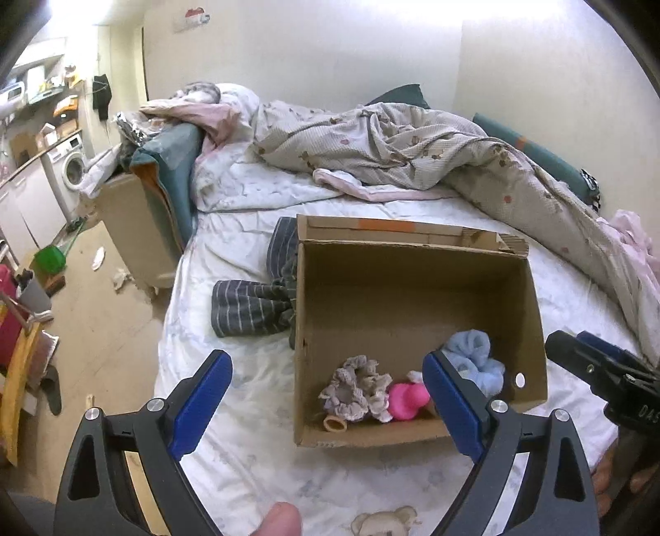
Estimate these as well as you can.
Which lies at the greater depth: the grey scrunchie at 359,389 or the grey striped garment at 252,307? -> grey striped garment
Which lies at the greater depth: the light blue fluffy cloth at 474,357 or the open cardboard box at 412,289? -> open cardboard box
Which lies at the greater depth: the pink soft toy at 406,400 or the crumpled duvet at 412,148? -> crumpled duvet
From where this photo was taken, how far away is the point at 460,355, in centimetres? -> 27.8
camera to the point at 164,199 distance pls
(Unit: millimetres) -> 416
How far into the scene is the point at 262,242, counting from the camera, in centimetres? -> 49.4
